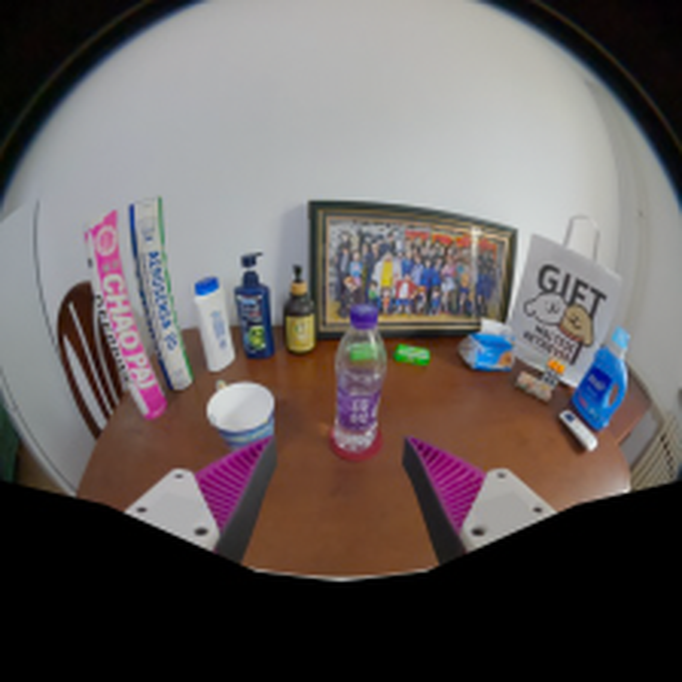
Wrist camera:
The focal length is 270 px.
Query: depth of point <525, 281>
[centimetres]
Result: The range from the camera to point <525, 281> is 57.2 centimetres.
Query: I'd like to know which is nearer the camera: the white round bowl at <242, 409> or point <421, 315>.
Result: In the comparison between the white round bowl at <242, 409> and point <421, 315>, the closer to the camera is the white round bowl at <242, 409>.
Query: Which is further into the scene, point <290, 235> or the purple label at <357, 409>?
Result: Of the pair point <290, 235> and the purple label at <357, 409>, the one farther out is point <290, 235>.
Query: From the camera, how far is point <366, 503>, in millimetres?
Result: The camera sees point <366, 503> at a depth of 316 millimetres.
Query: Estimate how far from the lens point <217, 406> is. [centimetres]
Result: The camera sees point <217, 406> at a depth of 33.2 centimetres.
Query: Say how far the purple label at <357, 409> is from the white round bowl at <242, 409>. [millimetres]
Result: The purple label at <357, 409> and the white round bowl at <242, 409> are 162 millimetres apart.
